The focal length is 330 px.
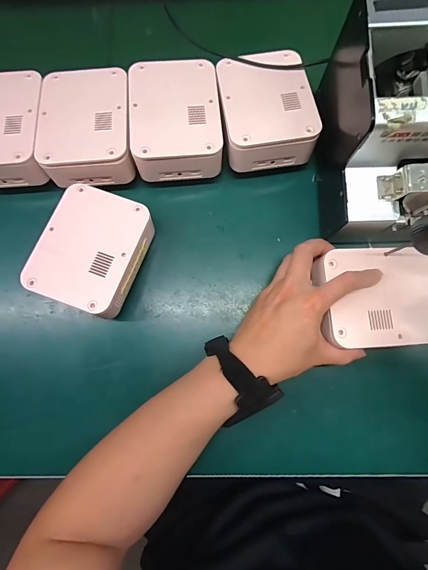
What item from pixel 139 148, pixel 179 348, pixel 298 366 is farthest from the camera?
pixel 179 348

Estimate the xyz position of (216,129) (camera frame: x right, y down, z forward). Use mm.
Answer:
(3, -165, 348)

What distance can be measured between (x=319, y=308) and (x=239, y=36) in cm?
51.8

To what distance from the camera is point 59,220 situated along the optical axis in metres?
0.346

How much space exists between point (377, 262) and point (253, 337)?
0.484ft

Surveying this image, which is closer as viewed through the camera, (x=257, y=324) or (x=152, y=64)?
(x=257, y=324)

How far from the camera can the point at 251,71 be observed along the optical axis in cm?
36.9

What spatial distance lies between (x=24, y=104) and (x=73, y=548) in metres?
0.434

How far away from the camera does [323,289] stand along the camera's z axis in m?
0.294

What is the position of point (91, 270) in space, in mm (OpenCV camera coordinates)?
(-125, -14, 331)

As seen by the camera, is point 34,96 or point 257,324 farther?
point 34,96

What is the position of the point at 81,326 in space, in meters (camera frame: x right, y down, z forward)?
(-0.152, 0.048, 0.375)

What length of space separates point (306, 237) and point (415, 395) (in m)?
0.225

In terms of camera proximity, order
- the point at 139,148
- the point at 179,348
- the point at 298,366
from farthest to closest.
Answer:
1. the point at 179,348
2. the point at 139,148
3. the point at 298,366

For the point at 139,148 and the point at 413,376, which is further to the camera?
the point at 413,376

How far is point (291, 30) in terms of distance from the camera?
55.7cm

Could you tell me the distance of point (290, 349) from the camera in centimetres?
29.1

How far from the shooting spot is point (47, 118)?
359mm

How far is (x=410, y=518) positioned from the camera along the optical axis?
428 mm

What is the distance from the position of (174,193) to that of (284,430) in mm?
306

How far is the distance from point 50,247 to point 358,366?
1.208 feet

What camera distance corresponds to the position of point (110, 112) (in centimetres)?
35.6

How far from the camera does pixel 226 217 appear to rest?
1.301 ft
